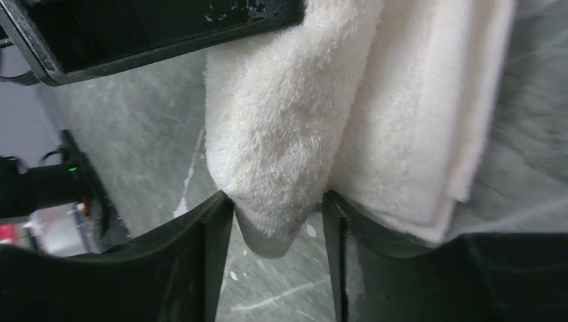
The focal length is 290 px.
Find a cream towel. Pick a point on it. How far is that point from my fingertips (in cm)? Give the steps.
Where the fingertips would meet: at (278, 196), depth ≈ 14.9 cm
Cream towel: at (285, 75), depth ≈ 10.0 cm
Forward = object depth − fingertip depth = 10.0 − 14.9 = -4.9 cm
Right of the fingertips ≈ 0.4 cm
Down from the fingertips ≈ -4.7 cm
Distance = √(forward² + right² + down²) = √((-4.9)² + 0.4² + (-4.7)²) = 6.8 cm
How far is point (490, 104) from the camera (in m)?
0.10
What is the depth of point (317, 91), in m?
0.10
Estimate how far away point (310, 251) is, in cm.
17.0
